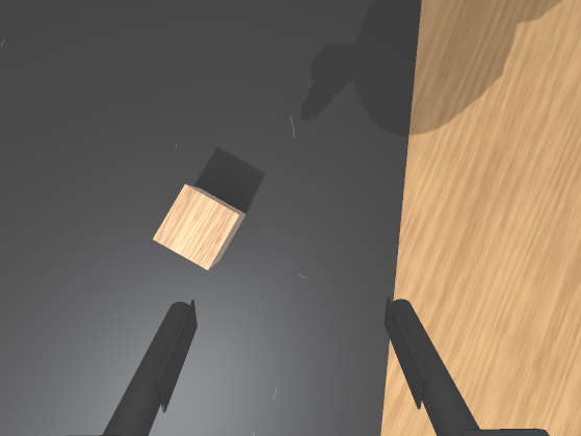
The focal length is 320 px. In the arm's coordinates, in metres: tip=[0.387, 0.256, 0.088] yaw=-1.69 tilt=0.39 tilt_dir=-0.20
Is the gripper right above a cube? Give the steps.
Cube: pixel (199, 227)
Spot straight below the gripper: (284, 256)
Error right in the image: about -0.060 m
Error up in the image: about 0.027 m
Image right, in the arm's axes = (cos(yaw), sin(yaw)) = (cos(-1.69), sin(-1.69)) = (-0.119, -0.993)
Image up, in the arm's axes = (-sin(yaw), cos(yaw)) = (0.993, -0.119)
Move = error right * image right + error up * image up = -0.060 * (-0.119, -0.993) + 0.027 * (0.993, -0.119) = (0.034, 0.056) m
New position = tip + move = (0.387, 0.256) + (0.034, 0.056) = (0.421, 0.312) m
Distance to move = sqrt(0.034^2 + 0.056^2) = 0.066 m
Lined up (within 0.02 m)? 0.066 >= 0.02, so no
